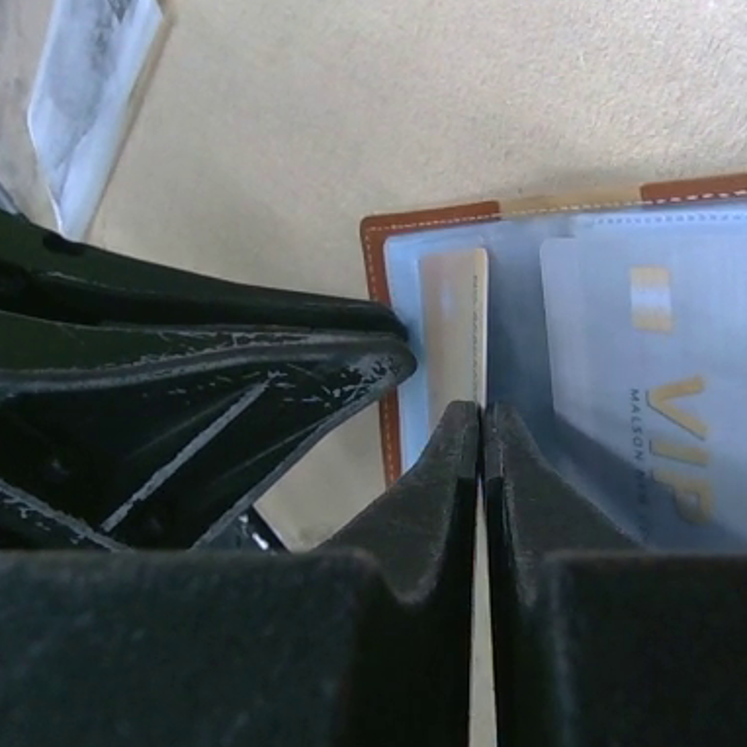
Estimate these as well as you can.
Can you tell how far the grey VIP card at [691, 382] is from the camera? Answer: roughly 126 mm
Give me the side offset to the grey VIP card at [691, 382], measured from the fingertips. Answer: right by 34 mm
